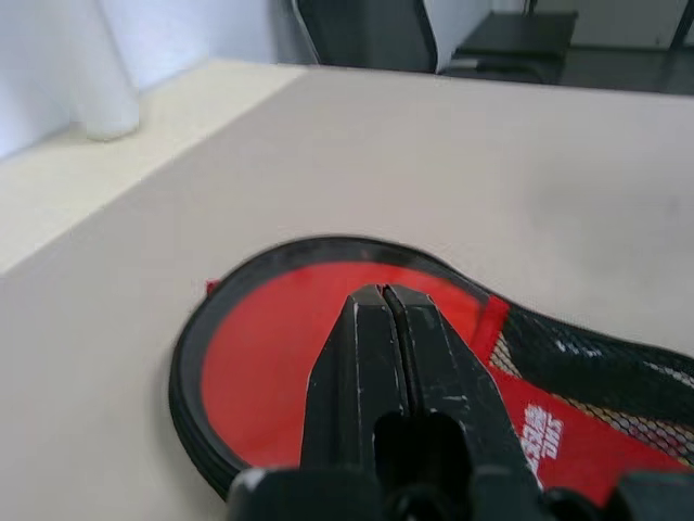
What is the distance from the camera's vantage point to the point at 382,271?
0.26 m

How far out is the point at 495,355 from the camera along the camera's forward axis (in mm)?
217

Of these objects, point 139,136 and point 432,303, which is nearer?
point 432,303

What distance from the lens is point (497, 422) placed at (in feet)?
0.20

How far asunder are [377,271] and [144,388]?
153 mm

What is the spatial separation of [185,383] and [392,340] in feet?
0.59

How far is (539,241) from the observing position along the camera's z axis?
1.018 feet

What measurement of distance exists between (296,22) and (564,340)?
91.0 centimetres

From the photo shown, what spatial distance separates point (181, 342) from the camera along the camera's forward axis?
24.1 cm

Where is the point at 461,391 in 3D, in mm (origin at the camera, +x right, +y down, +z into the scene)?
(17, 19, 63)

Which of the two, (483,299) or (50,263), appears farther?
(50,263)

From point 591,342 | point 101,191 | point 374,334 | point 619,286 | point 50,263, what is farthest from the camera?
point 101,191

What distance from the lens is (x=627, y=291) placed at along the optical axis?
10.50 inches

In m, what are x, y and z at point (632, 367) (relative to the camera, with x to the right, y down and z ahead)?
(0.138, 0.051, 0.205)

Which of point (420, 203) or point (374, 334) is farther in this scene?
point (420, 203)

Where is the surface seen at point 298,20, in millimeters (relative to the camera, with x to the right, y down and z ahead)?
(-96, -485, 848)

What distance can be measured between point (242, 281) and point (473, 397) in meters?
0.21

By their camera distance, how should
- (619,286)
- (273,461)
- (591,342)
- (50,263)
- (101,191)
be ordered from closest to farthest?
(273,461) → (591,342) → (619,286) → (50,263) → (101,191)

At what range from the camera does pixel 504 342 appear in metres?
0.22

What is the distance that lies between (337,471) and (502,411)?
2.6 cm

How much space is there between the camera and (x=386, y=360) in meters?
0.07

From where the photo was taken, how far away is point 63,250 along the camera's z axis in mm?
368

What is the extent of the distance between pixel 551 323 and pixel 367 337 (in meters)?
0.19
